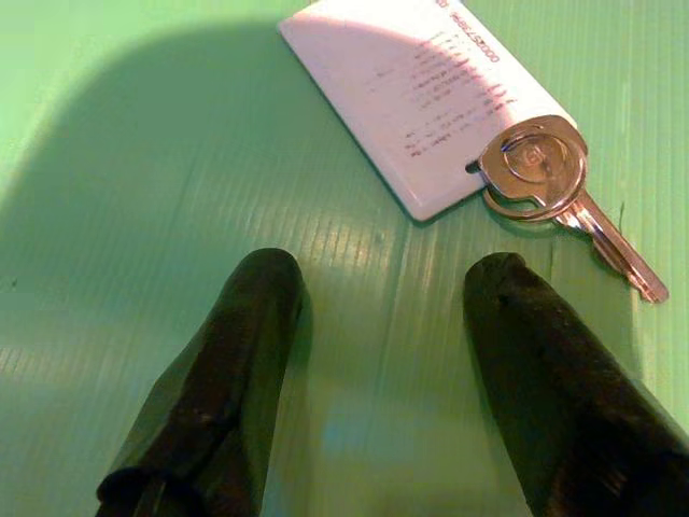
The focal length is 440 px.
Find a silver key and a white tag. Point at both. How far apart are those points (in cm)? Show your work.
Silver key: at (534, 162), depth ≈ 10.5 cm
White tag: at (424, 86), depth ≈ 11.8 cm
Gap across the image ≈ 3.3 cm
Depth gap = 11.8 - 10.5 = 1.3 cm
Total distance = √(gap across the image² + depth gap²) = √(3.3² + 1.3²) = 3.5 cm
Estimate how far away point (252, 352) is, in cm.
6.7
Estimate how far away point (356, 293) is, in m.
0.107
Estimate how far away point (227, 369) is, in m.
0.063
